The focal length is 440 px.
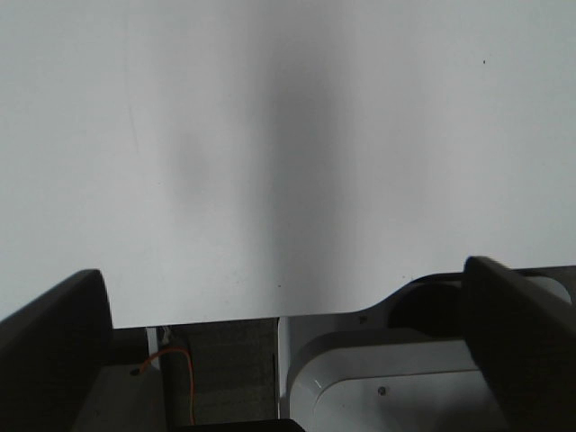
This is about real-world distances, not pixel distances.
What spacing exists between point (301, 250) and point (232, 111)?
0.10 metres

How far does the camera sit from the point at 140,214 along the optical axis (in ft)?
0.87

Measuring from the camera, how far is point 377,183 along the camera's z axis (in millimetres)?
276

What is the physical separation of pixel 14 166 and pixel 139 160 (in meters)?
0.07

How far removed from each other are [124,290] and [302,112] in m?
0.15

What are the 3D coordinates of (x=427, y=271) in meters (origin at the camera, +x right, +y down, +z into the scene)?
(0.091, 0.049, 0.289)

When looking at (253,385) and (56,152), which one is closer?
(56,152)

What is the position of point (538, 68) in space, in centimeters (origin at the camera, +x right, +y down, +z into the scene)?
(15.3, -7.7, 27.2)

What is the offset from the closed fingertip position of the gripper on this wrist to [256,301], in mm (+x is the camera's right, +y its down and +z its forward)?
(-18, 35, 160)

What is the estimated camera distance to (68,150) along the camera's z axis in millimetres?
256

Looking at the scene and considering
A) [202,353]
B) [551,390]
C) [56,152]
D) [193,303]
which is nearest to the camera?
[551,390]

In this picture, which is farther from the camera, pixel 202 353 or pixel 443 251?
pixel 202 353

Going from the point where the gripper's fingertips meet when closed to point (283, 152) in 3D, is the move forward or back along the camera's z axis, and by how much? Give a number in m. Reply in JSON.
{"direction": "forward", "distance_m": 0.146}

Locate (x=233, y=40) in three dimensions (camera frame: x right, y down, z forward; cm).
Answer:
(-3.0, -8.8, 25.3)

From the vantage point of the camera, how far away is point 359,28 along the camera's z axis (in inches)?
10.16

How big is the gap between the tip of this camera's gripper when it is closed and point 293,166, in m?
0.16

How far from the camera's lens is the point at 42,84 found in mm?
248

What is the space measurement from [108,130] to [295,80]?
112 mm

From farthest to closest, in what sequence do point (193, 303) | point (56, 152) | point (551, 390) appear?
point (193, 303)
point (56, 152)
point (551, 390)

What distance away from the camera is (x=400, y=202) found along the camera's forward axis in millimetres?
279

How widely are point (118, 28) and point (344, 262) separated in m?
0.19

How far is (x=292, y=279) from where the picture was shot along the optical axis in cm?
28.1

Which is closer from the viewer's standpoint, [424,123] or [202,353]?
[424,123]

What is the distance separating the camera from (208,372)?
1.04 meters

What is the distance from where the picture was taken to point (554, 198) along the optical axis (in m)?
0.29

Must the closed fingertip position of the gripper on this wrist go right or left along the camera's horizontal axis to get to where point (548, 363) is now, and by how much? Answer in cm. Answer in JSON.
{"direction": "right", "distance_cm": 5.1}

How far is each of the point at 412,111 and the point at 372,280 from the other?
0.11 metres
